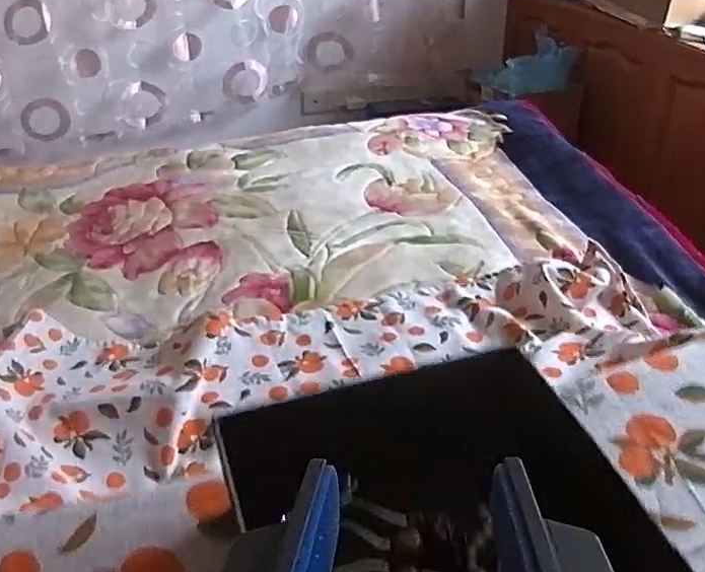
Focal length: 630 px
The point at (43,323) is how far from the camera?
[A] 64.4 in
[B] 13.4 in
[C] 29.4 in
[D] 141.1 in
[C]
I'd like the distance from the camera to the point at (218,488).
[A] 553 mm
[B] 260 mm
[B]
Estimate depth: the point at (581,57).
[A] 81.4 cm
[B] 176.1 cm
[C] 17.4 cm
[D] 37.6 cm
[B]
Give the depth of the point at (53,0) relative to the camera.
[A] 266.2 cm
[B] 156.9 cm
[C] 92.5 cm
[B]
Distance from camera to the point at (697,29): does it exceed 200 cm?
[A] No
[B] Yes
[A]
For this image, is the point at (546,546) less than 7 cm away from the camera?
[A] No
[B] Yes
[A]
